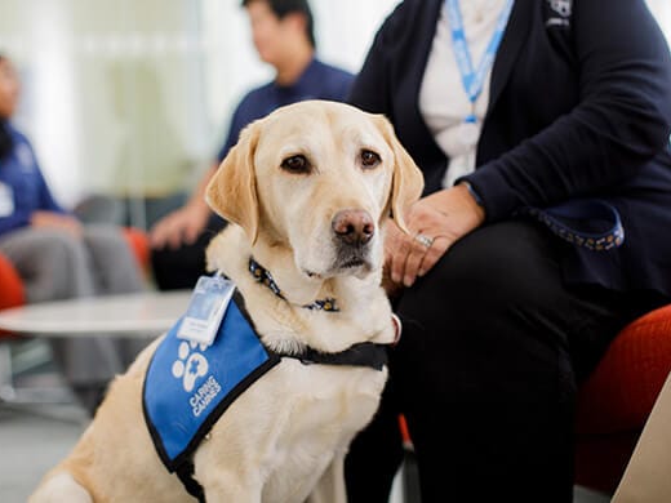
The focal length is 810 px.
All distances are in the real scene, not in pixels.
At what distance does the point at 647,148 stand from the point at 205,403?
86cm

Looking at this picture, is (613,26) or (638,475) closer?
(638,475)

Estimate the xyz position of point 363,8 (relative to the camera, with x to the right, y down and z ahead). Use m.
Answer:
(0.17, -1.53, 5.08)

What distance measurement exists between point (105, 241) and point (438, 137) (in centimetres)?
269

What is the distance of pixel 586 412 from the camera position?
1.42 metres

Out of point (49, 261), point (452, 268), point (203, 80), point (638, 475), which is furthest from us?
point (203, 80)

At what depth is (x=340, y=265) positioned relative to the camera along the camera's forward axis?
1155 millimetres

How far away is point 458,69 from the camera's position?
1.55 m

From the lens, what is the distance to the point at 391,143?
1294 mm

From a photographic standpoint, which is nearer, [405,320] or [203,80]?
[405,320]

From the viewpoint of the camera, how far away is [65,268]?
3.56m

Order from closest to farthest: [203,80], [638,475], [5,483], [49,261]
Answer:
[638,475] < [5,483] < [49,261] < [203,80]

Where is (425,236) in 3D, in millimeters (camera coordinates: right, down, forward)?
(151, -25, 1364)

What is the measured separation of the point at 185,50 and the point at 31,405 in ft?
9.86

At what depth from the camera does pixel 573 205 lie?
1.41 metres

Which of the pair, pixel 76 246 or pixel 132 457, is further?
pixel 76 246

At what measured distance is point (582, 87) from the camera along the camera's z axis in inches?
57.5

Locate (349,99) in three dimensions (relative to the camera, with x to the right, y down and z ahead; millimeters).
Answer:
(29, -327, 1744)

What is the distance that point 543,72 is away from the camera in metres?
1.47

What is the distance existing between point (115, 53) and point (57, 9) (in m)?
0.47

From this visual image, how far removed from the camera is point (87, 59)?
558 centimetres

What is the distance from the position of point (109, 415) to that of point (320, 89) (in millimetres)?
1984

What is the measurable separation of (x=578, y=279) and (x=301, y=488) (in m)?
0.56
